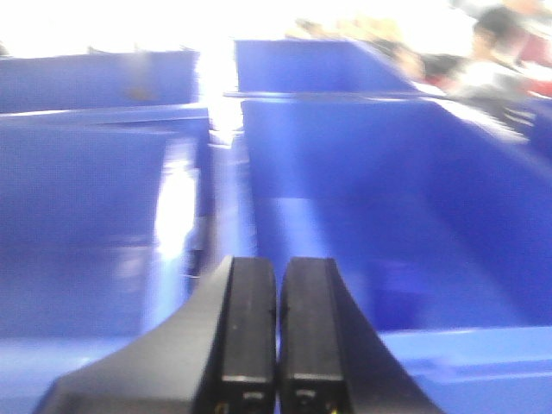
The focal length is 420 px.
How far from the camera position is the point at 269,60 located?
3.496ft

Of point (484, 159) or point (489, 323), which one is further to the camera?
point (484, 159)

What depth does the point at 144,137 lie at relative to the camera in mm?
513

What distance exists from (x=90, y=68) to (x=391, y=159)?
0.57 meters

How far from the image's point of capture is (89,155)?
20.03 inches

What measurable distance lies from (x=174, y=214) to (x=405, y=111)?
437mm

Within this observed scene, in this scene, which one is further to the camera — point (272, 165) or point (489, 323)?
point (272, 165)

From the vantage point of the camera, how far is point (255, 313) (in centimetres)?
9.6

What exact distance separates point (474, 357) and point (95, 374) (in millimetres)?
225

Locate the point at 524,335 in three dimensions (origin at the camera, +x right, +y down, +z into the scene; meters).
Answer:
(0.148, 0.084, 0.249)

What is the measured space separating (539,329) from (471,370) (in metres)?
0.06

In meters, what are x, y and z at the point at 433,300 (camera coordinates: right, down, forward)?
(0.194, 0.130, 0.503)

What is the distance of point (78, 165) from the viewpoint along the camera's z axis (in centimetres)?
51.2

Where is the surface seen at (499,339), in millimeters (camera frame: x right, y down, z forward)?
(132, 85, 245)

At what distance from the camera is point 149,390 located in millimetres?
62

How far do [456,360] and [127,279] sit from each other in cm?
39.0

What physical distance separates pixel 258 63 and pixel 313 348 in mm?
1043

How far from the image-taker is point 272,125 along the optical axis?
2.098ft

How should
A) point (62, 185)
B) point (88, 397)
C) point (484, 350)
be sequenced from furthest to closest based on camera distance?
point (62, 185) > point (484, 350) > point (88, 397)

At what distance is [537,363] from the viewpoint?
23.4 cm

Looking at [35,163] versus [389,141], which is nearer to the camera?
[35,163]

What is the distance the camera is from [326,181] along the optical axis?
68.7 cm

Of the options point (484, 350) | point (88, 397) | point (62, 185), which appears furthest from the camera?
point (62, 185)
